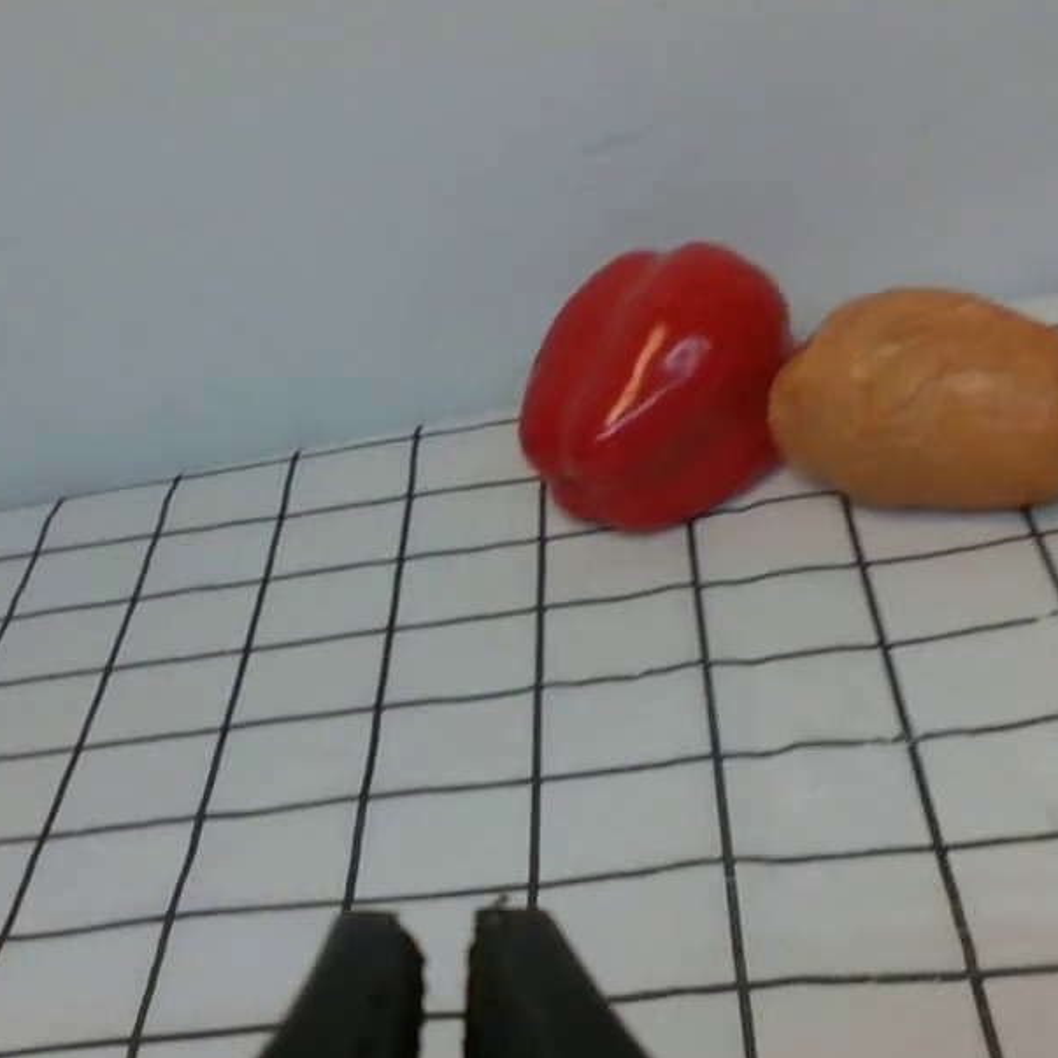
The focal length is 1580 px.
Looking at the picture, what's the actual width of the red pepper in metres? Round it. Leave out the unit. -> 0.07
